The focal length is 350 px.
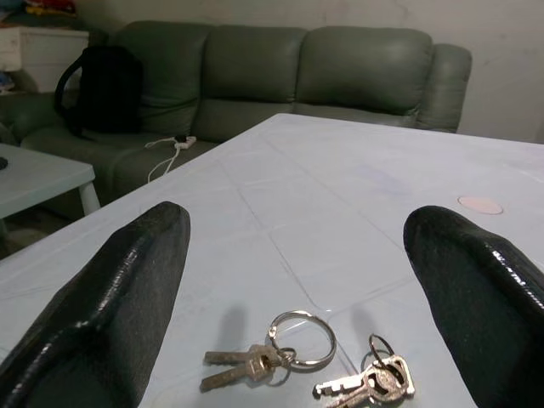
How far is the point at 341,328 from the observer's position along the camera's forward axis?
218 millimetres

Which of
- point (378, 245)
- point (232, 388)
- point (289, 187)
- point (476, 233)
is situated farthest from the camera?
point (289, 187)

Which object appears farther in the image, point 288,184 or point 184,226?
point 288,184

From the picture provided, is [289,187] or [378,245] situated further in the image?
[289,187]

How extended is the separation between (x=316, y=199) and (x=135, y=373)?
346 millimetres

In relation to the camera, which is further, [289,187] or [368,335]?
[289,187]

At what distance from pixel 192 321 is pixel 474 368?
177 mm

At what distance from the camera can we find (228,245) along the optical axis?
11.90 inches

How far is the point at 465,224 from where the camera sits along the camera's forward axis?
83 millimetres

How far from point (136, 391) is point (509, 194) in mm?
513

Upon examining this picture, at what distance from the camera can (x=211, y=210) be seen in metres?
0.36

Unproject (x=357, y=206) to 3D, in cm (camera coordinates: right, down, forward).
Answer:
(9.7, 0.7, 39.3)

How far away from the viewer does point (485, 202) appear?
16.56 inches

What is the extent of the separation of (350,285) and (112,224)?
219mm

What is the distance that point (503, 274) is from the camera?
65 millimetres

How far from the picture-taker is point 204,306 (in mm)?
231

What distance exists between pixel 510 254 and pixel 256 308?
0.18m

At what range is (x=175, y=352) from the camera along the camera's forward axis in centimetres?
19.5

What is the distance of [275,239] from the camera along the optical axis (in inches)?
12.45

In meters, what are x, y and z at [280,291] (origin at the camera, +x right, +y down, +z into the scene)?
(0.006, 0.066, 0.249)

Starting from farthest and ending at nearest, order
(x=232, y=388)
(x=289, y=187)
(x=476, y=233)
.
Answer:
(x=289, y=187), (x=232, y=388), (x=476, y=233)

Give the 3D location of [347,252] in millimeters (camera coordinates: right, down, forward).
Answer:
(66, 46, 302)
